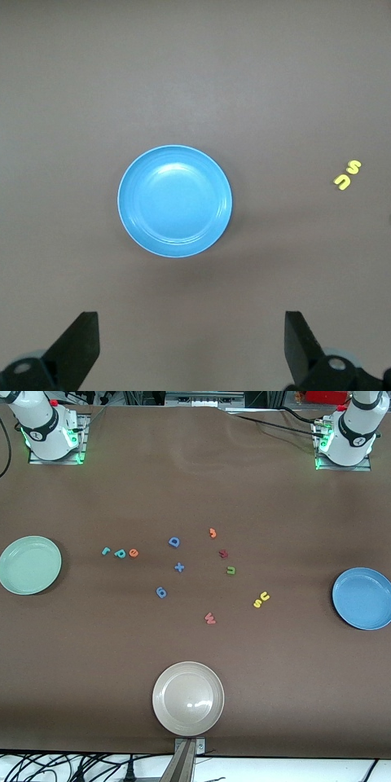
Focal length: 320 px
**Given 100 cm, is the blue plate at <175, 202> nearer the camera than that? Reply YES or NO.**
YES

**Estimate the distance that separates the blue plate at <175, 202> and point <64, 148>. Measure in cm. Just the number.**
21.7

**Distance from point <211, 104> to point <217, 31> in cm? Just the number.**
12.2

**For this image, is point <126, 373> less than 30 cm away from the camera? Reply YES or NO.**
NO

